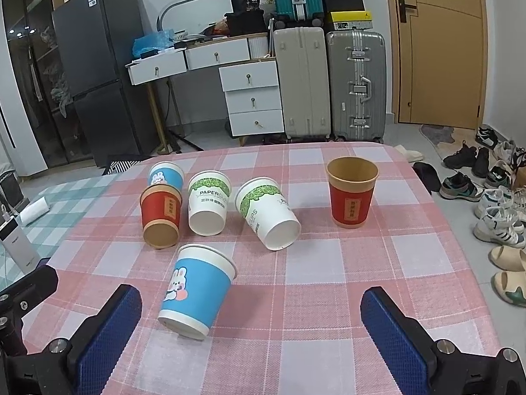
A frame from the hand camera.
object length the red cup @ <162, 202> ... 10.4cm.
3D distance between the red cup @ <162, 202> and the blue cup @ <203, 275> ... 17.7cm.
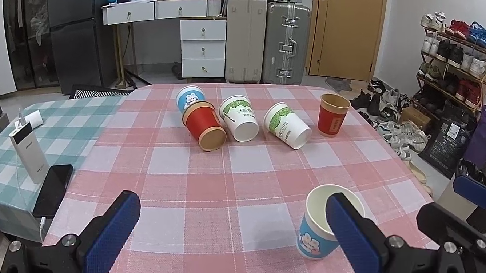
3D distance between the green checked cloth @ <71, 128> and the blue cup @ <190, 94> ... 48.1cm.
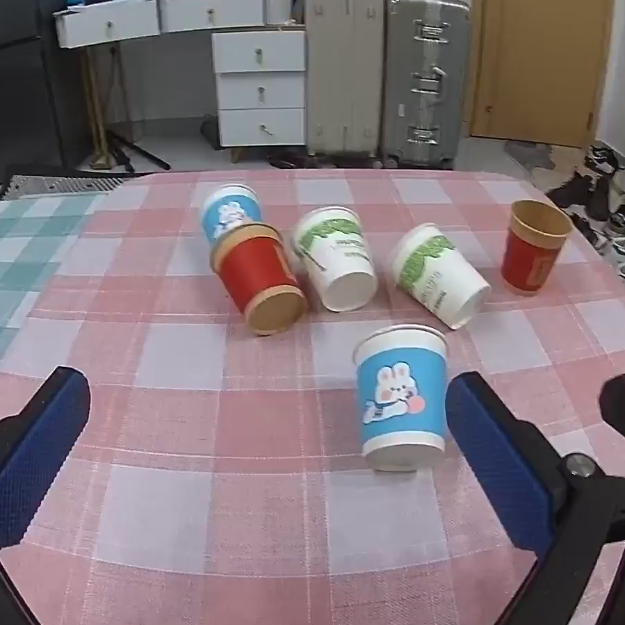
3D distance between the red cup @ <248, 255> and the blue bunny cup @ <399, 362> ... 16.8cm.
